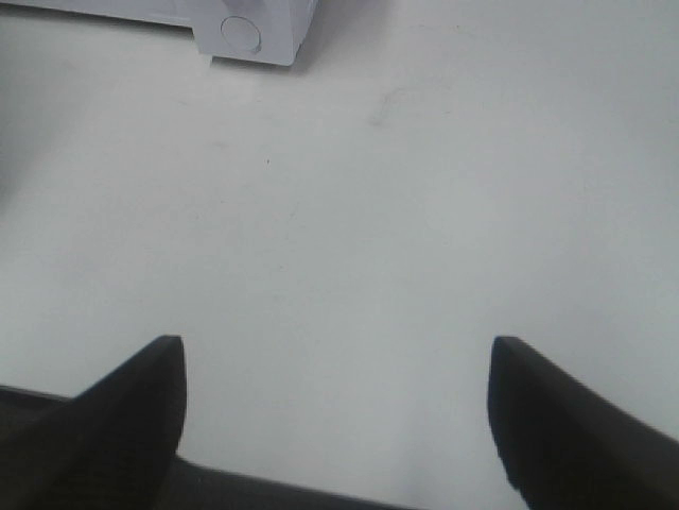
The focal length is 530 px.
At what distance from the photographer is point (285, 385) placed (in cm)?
35.1

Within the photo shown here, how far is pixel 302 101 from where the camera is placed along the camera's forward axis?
0.495 m

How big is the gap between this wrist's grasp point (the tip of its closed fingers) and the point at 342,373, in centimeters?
24.3

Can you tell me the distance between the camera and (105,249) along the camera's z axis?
408 mm

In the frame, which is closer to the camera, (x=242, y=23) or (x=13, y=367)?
(x=13, y=367)

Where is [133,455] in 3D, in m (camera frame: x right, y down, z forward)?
(-0.035, 0.037, 0.090)

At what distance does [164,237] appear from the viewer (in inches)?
16.31

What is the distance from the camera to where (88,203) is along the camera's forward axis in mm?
431

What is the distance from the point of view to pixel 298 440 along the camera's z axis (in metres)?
0.333

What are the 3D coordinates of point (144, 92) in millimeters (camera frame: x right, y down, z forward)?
(-183, -133, 500)

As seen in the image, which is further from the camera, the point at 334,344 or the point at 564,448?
the point at 334,344

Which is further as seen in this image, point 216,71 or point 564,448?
point 216,71

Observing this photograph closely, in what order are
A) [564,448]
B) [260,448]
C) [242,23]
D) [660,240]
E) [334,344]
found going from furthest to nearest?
[242,23], [660,240], [334,344], [260,448], [564,448]

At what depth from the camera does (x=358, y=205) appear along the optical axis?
1.415 feet

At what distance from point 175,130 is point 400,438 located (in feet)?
1.052

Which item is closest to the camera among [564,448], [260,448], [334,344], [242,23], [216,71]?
[564,448]

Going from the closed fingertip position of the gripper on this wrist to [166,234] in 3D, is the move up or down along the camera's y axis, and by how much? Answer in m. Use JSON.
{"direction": "up", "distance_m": 0.032}

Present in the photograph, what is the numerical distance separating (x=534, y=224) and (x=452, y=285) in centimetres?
9.0

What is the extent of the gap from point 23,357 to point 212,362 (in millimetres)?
128

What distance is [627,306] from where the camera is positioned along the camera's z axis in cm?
38.3

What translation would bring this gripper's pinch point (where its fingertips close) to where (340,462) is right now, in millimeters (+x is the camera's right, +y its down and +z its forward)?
(0, 108, 205)

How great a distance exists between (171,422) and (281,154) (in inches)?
14.50

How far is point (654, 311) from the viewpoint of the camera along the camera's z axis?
15.01 inches

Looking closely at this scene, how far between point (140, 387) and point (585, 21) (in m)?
0.608

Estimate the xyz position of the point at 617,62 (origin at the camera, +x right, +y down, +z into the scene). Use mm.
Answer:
(275, -170, 529)

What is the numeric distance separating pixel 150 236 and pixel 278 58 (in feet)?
0.662

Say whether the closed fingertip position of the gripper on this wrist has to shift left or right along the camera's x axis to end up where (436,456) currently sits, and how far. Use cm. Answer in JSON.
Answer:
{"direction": "right", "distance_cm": 5.9}
